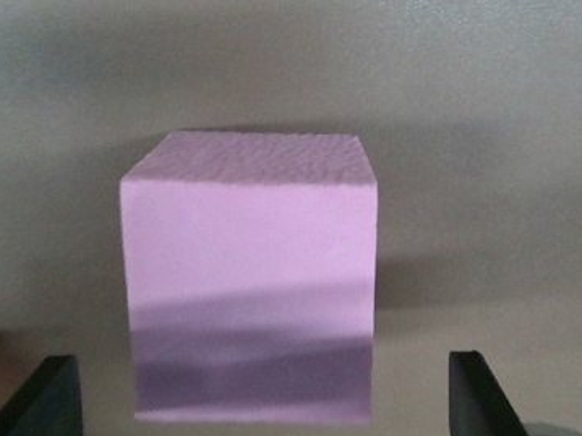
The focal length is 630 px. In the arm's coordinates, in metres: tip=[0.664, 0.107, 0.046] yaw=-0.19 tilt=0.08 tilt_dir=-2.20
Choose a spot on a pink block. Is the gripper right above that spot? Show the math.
Pink block: pixel (250, 290)
Going straight down, the gripper lands at: (265, 360)
Offset right in the image ~ -0.002 m
Offset up in the image ~ 0.025 m
Image right, in the arm's axes = (cos(yaw), sin(yaw)) = (cos(-0.19), sin(-0.19)) = (0.982, -0.189)
Image up, in the arm's axes = (-sin(yaw), cos(yaw)) = (0.189, 0.982)
Move = offset right * image right + offset up * image up = -0.002 * (0.982, -0.189) + 0.025 * (0.189, 0.982) = (0.003, 0.025) m
Goal = tip + move = (0.664, 0.107) + (0.003, 0.025) = (0.667, 0.132) m
Distance to move = sqrt(0.003**2 + 0.025**2) = 0.025 m
Lined up (within 0.02 m)? 0.025 >= 0.02, so no
